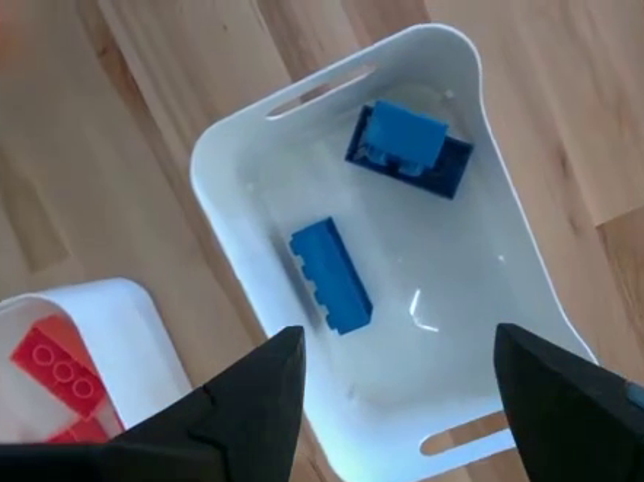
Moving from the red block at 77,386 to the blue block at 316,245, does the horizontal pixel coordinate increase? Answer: Yes.
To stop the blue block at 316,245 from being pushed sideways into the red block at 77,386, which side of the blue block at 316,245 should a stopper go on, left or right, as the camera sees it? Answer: Left.
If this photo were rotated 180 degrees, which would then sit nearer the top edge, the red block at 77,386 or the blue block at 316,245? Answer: The red block.
